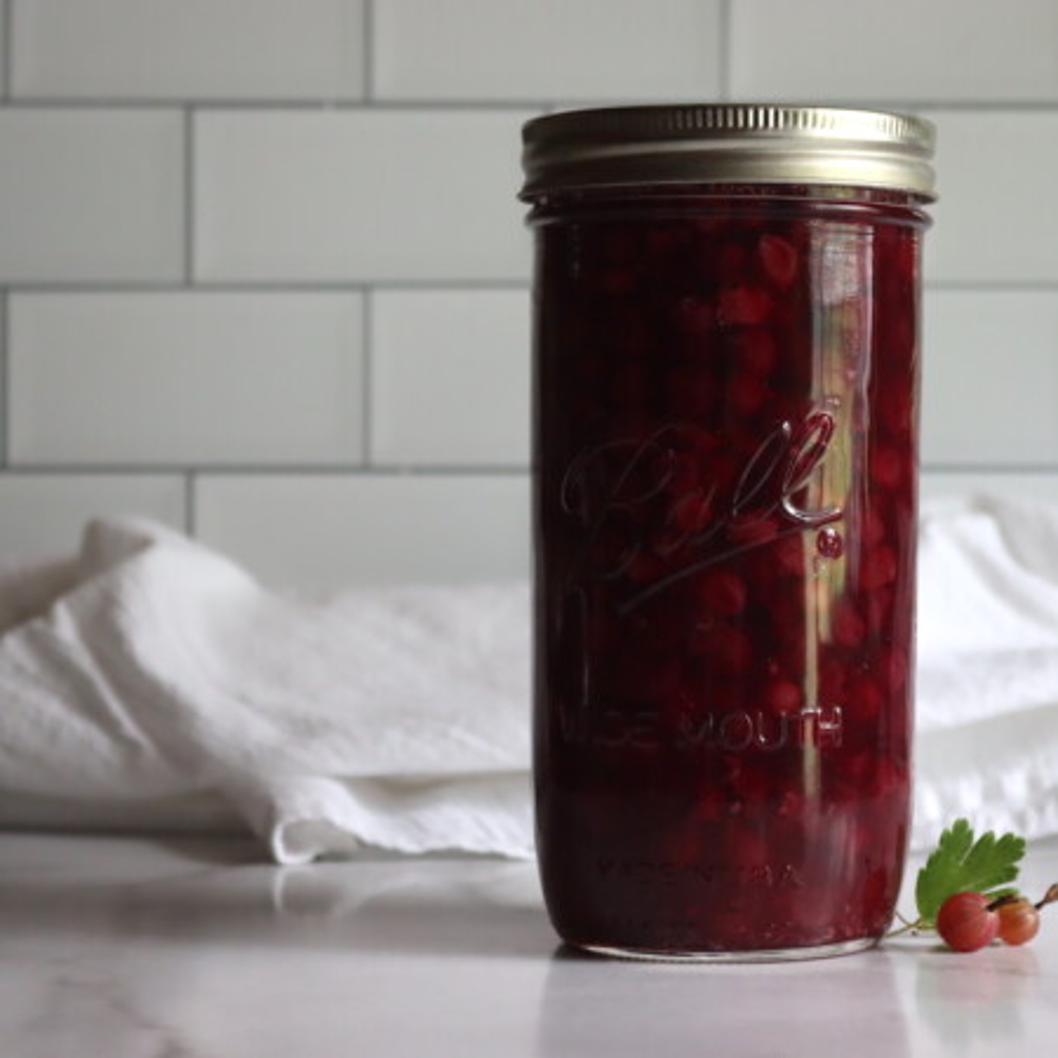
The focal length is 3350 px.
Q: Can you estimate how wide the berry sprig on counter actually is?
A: 3.1 centimeters.
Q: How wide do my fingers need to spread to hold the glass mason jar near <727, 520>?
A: 7.9 centimeters.
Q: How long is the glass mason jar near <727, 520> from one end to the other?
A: 18.0 centimeters.
